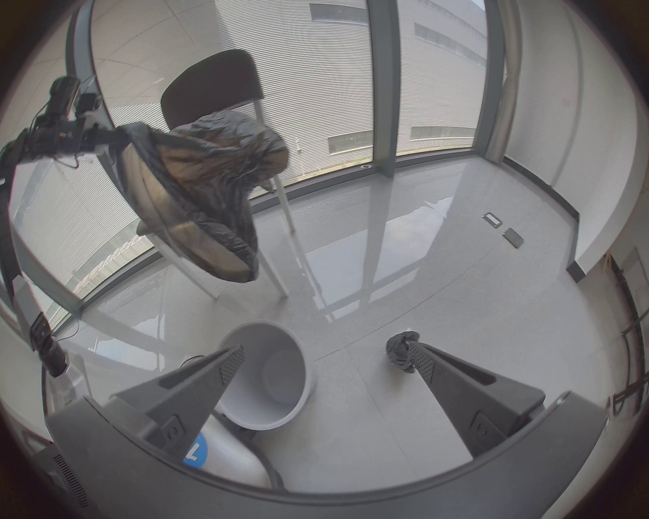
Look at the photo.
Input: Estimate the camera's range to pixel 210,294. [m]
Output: Maybe 0.655 m.
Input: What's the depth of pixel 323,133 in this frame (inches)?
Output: The depth is 36.1 in.
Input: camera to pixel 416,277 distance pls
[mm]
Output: Around 648 mm.
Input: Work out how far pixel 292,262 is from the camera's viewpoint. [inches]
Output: Estimated at 30.2 in.
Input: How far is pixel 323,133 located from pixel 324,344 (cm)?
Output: My estimate is 110.5 cm.
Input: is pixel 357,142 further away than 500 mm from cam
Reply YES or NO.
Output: YES
